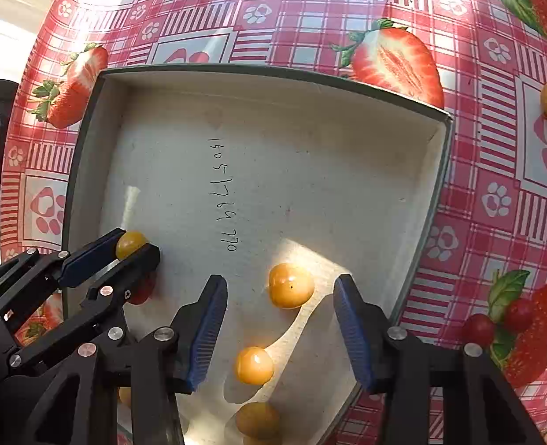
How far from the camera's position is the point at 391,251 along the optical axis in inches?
4.82

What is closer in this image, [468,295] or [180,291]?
[468,295]

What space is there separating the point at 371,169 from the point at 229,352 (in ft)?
0.435

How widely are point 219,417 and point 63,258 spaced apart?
0.507 feet

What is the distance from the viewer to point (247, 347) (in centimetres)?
14.8

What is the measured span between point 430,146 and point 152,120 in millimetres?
167

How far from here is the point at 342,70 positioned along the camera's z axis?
127 millimetres

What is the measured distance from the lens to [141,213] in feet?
0.547

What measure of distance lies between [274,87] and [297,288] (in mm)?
95

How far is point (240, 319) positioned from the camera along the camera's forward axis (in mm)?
148

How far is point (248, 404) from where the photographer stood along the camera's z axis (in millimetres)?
143

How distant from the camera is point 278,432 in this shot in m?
0.134

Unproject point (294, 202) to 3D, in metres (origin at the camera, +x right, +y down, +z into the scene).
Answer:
(0.010, -0.010, 0.134)

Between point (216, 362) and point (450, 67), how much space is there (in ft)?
0.747

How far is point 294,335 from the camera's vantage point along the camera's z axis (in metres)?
0.139

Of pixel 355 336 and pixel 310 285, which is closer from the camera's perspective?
pixel 355 336

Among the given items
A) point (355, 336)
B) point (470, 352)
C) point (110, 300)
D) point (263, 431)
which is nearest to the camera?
point (470, 352)

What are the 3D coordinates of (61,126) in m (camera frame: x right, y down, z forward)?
(-0.200, -0.088, 0.184)

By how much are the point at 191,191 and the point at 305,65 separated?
0.098m

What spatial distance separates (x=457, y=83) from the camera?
0.354 feet

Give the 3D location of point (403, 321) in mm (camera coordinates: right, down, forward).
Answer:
(69, 54, 126)

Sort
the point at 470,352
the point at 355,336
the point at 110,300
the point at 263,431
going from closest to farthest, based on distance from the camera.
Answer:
the point at 470,352 < the point at 355,336 < the point at 110,300 < the point at 263,431

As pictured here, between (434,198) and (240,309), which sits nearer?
(434,198)
